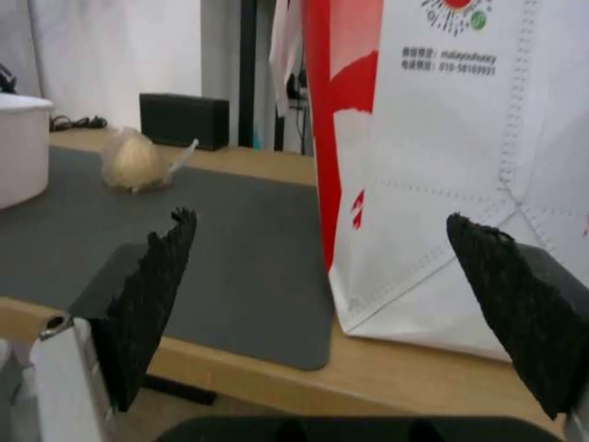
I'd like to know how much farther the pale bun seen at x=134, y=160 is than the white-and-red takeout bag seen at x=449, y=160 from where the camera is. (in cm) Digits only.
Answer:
26.8
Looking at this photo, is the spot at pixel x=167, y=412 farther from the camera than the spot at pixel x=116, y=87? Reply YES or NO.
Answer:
YES
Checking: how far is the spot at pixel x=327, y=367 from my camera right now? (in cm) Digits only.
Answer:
20.3
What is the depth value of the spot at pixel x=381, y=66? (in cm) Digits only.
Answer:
19.7
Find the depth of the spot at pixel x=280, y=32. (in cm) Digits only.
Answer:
29.5
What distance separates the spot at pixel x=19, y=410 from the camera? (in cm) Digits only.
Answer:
6.6
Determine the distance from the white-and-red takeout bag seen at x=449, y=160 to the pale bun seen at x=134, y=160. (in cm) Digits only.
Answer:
44.6
